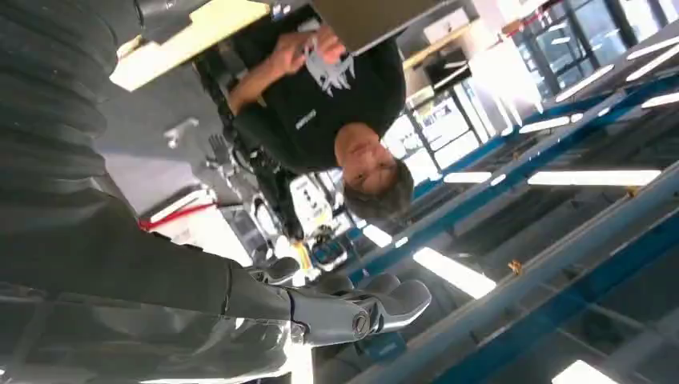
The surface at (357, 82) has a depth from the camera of 99.7 centimetres.
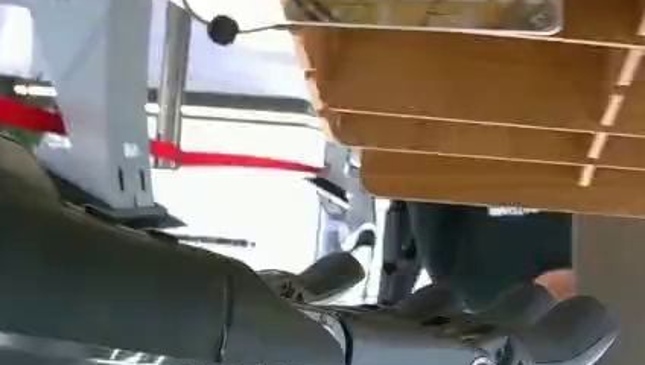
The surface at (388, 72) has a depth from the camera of 23.2 centimetres.
